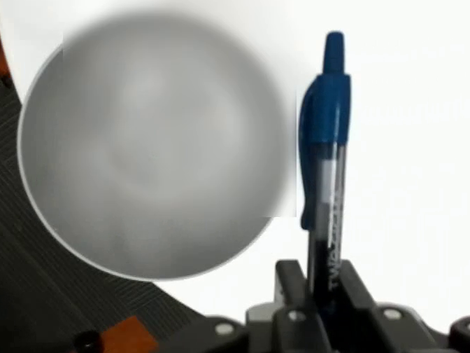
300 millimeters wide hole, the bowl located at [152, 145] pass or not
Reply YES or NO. YES
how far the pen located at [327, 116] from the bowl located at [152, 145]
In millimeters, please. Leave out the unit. 258
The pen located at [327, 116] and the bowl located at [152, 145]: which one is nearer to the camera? pen
